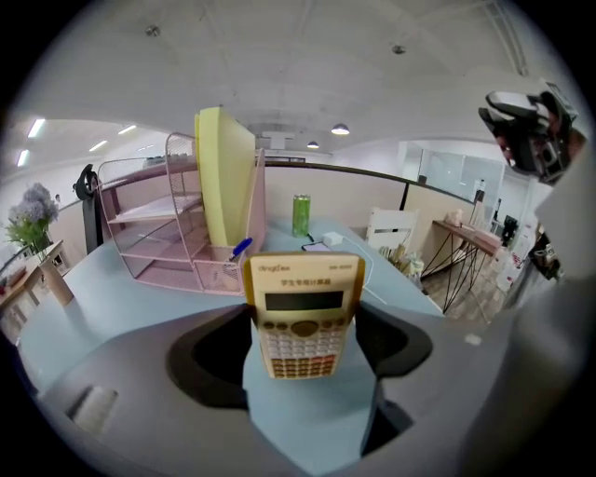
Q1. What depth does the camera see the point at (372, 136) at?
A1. About 356.6 cm from the camera.

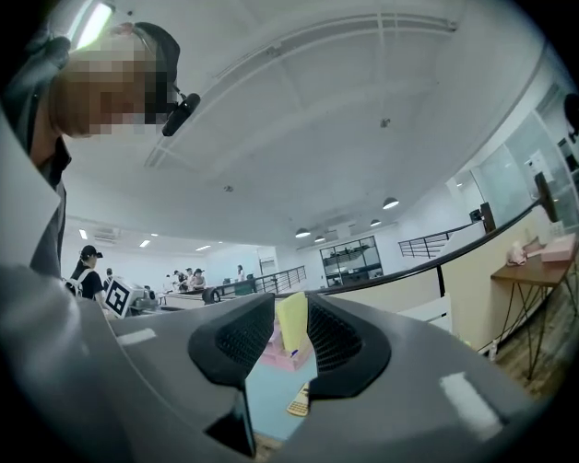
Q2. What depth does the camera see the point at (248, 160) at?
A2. About 273.9 cm from the camera.

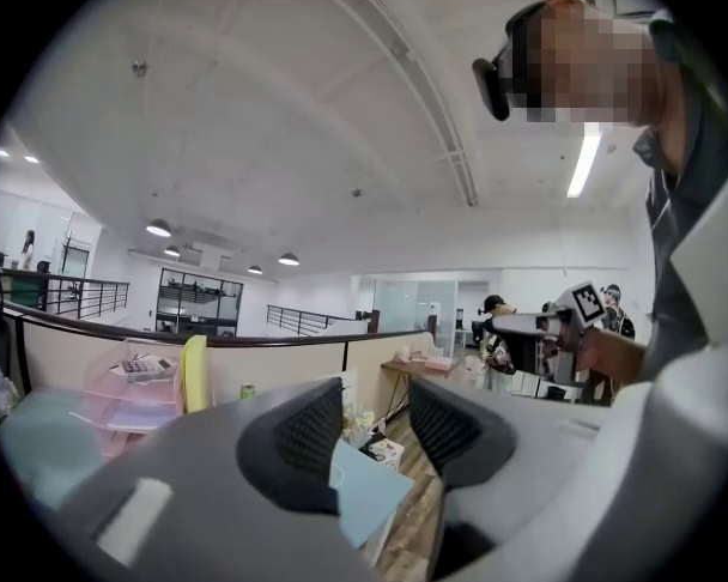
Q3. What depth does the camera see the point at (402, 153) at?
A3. About 233.4 cm from the camera.

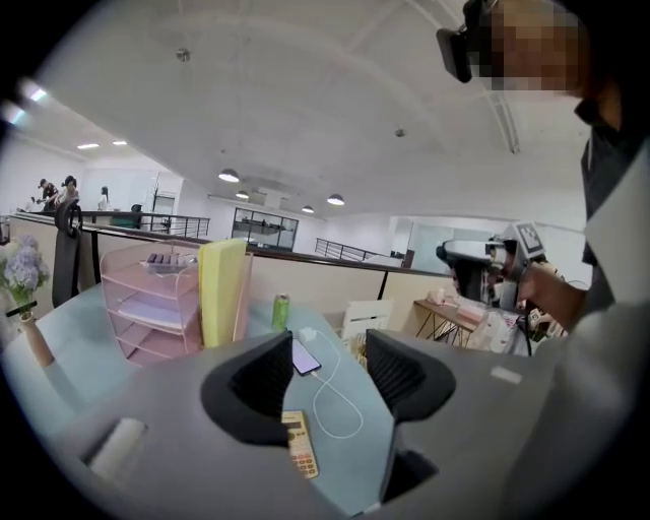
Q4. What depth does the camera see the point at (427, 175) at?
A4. About 287.3 cm from the camera.

